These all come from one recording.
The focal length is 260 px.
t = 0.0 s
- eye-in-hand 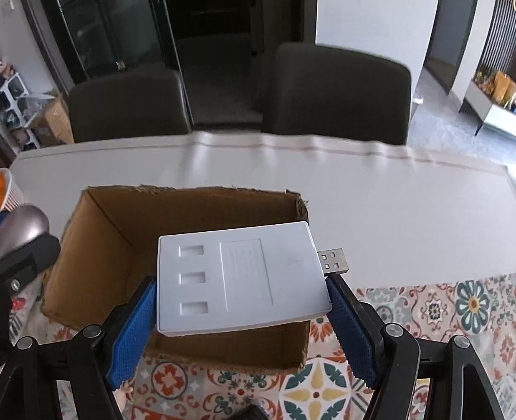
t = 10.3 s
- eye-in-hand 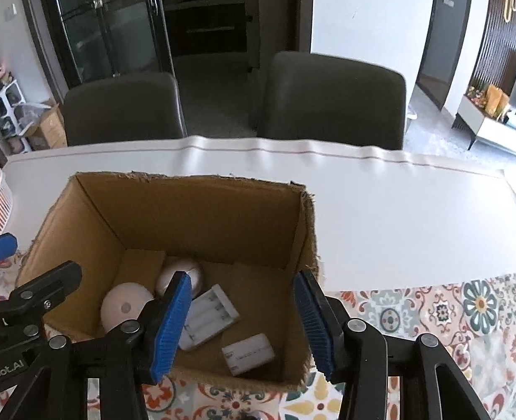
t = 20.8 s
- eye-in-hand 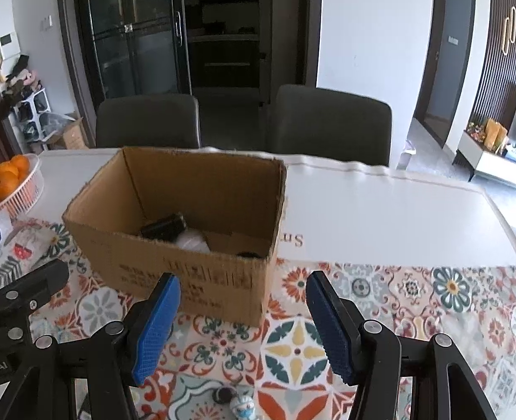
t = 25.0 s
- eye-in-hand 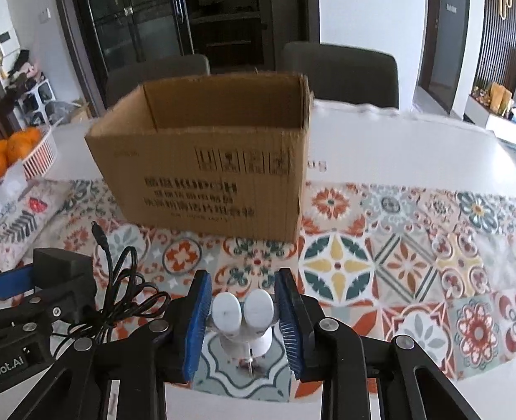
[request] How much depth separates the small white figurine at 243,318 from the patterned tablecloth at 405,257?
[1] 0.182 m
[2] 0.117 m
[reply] [1] 0.182 m
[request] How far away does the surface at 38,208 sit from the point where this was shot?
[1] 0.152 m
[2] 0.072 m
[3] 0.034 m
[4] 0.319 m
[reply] [4] 0.319 m
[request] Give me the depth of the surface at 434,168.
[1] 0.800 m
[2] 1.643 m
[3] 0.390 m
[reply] [3] 0.390 m
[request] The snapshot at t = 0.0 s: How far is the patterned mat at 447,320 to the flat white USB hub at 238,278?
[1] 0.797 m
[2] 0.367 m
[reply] [2] 0.367 m
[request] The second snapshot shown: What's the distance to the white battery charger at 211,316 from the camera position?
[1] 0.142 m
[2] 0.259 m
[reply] [2] 0.259 m
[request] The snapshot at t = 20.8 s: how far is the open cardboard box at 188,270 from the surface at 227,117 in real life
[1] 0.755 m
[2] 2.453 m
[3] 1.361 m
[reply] [2] 2.453 m
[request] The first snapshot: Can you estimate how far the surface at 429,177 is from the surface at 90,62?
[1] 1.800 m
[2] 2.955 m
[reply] [1] 1.800 m
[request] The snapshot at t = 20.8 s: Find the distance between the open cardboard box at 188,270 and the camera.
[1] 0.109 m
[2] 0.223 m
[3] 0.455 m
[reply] [2] 0.223 m
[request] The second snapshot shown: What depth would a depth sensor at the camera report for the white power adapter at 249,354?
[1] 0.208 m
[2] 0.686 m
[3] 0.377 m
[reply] [1] 0.208 m
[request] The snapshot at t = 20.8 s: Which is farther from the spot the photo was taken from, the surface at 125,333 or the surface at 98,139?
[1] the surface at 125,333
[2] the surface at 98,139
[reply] [2] the surface at 98,139
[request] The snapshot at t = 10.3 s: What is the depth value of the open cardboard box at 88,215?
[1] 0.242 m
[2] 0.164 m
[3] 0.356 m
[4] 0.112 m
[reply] [1] 0.242 m
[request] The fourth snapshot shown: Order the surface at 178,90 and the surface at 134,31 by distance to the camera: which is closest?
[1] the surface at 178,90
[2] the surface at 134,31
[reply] [1] the surface at 178,90
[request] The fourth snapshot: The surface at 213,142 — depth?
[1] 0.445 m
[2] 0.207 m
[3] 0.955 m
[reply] [2] 0.207 m
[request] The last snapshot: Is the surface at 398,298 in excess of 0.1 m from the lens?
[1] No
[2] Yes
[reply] [2] Yes
